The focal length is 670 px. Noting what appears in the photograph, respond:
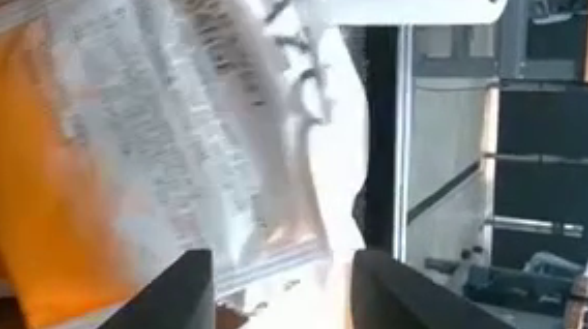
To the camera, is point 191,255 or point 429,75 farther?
point 429,75

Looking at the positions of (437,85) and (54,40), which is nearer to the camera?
(54,40)

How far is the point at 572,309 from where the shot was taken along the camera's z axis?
3092mm

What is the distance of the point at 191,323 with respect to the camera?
79 mm

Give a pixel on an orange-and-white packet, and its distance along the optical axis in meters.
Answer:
(114, 116), 0.116 meters

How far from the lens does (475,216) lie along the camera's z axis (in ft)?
12.830

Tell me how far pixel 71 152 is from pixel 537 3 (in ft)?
8.861

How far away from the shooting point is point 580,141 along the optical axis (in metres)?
3.697

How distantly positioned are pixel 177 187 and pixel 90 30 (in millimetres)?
31

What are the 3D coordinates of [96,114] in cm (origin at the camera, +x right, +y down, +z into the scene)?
(-3.5, -0.9, 11.6)

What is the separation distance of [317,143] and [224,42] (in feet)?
0.081

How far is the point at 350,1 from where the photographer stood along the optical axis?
0.289 m

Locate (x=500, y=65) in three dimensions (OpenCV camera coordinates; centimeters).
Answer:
(80.5, -39.4, 274.0)

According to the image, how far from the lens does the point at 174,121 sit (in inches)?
4.61

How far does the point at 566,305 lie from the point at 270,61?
333.3 cm

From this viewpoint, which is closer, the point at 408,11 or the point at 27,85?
the point at 27,85

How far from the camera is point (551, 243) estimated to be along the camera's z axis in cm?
377.6

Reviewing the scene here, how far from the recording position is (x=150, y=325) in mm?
75
